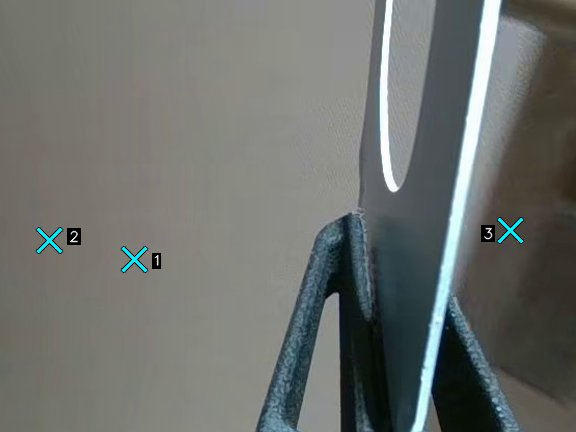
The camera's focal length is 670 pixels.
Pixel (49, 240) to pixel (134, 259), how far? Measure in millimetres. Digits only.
89
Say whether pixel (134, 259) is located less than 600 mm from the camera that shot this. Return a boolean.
true
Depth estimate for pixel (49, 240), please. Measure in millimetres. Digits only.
458
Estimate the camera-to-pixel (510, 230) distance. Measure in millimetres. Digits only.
235
